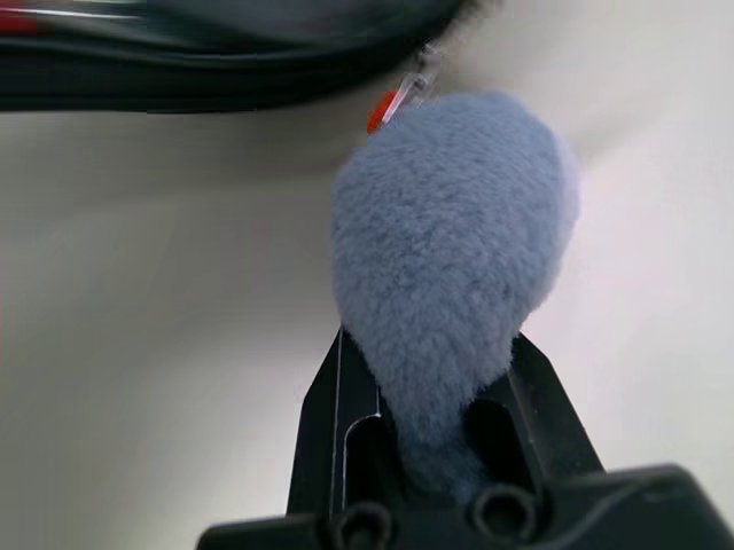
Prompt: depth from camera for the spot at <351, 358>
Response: 6.7 cm or so.

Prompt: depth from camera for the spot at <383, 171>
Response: 7.0 cm or so.

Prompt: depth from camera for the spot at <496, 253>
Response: 6.1 cm or so.

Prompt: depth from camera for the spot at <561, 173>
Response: 7.0 cm or so.

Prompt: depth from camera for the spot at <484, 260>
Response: 6.1 cm or so.

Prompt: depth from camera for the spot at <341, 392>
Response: 6.3 cm or so.

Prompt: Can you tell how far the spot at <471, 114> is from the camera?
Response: 7.3 cm.

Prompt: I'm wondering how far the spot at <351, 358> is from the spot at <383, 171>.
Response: 2.9 cm

